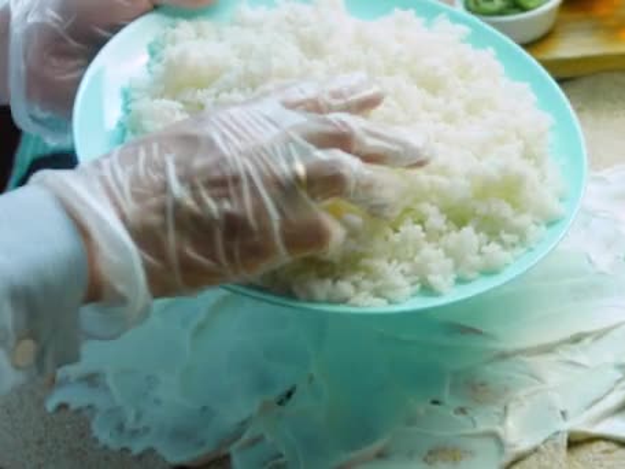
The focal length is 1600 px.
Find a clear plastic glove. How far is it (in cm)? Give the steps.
Pixel: (232, 191)
Opposite edges: (87, 243), (410, 136)
Span in pixels = sqrt((410 - 87)^2 + (243 - 136)^2) = 340 px
Real span ≈ 17.0 cm
Depth = focal length * real span / span in pixels = 1600 * 17.0 / 340 = 80.0 cm
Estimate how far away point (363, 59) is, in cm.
90.4
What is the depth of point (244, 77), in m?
0.889
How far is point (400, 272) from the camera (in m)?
0.844
